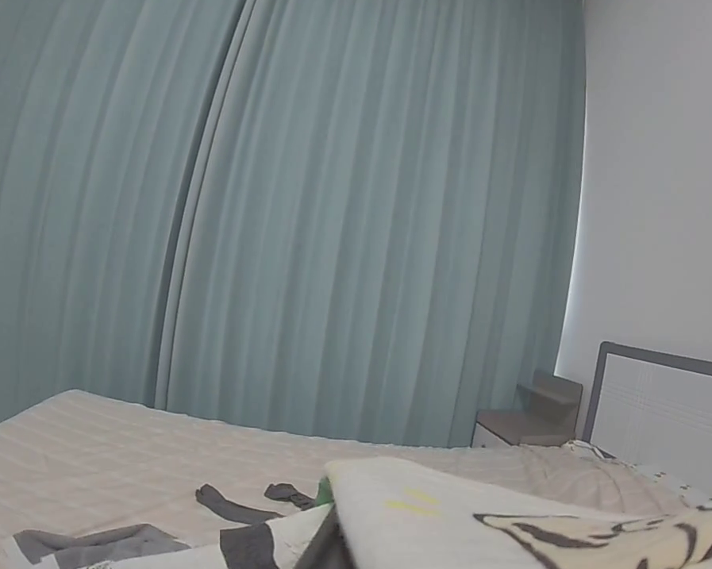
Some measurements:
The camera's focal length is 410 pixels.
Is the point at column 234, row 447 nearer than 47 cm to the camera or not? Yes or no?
no
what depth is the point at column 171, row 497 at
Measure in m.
Roughly 0.80 m from the viewpoint.
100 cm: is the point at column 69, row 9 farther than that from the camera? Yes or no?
yes
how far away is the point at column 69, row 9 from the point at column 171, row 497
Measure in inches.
Best guess: 77 in.
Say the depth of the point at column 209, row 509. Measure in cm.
The depth is 79 cm.
